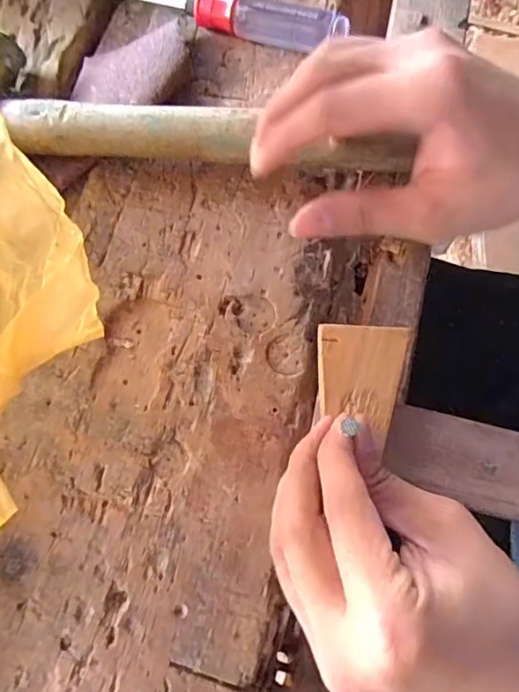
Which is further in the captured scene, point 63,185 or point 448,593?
point 63,185

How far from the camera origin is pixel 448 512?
8.11 inches

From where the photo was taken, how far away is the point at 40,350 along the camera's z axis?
0.202 m

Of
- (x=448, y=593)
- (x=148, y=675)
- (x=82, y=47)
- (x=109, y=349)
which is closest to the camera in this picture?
(x=448, y=593)

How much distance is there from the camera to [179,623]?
0.242m

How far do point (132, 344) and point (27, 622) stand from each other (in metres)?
0.131

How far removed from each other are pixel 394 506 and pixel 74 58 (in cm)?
31.7

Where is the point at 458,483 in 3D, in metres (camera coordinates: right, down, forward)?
(0.092, 0.063, 0.244)

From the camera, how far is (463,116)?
0.611 ft

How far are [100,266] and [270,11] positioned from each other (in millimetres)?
179

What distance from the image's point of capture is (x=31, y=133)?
278 millimetres

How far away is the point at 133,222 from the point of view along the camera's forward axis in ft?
0.954

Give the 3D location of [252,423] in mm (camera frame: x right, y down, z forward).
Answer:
(-3, 37, 260)

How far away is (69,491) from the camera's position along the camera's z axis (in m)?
0.259

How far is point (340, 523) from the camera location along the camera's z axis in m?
0.191

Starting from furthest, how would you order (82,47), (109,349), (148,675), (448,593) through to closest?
(82,47) > (109,349) > (148,675) > (448,593)

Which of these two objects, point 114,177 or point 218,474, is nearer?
point 218,474

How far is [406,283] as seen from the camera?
29.7 cm

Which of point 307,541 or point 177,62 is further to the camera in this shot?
point 177,62

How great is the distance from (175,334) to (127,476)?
0.073 meters

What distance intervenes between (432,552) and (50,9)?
14.93 inches

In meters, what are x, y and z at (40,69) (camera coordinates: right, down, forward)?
(-0.137, -0.172, 0.319)

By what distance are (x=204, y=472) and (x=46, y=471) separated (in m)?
0.076
